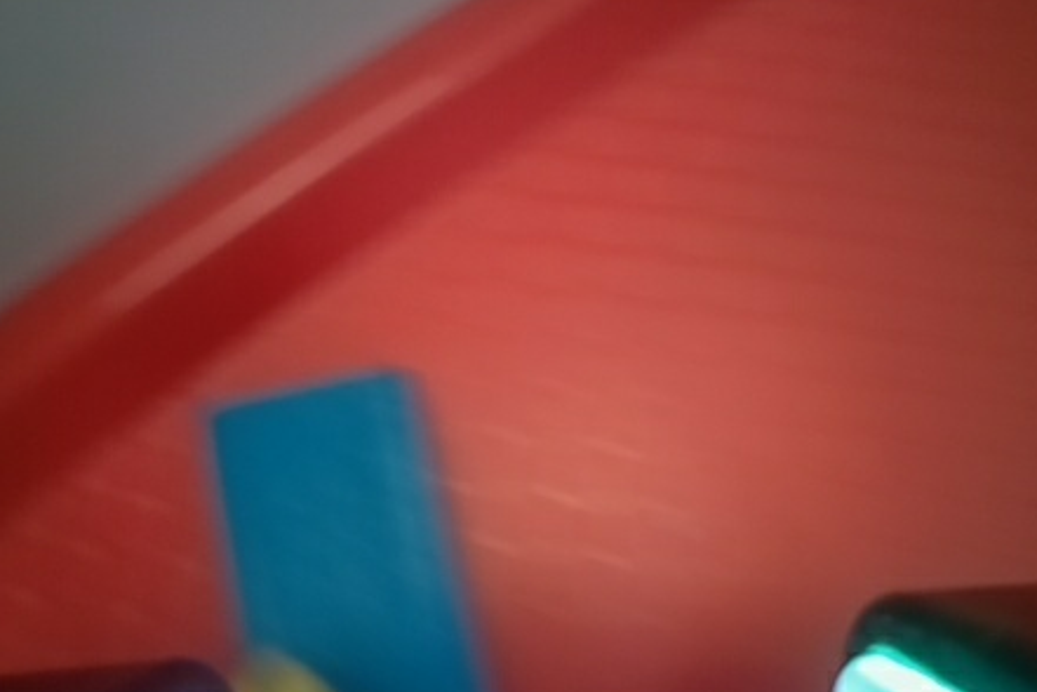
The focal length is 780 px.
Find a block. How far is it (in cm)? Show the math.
Pixel: (368, 594)
Opposite edges: (265, 647), (466, 596)
Size in the image = √((466 - 265)² + (647 - 596)²) = 207 px
Actual size ≈ 2.8 cm
Depth = focal length · actual size / size in the image = 780 · 2.8 / 207 = 10.6 cm
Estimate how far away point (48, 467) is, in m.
0.104
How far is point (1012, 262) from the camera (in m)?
0.126
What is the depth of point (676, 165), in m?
0.122
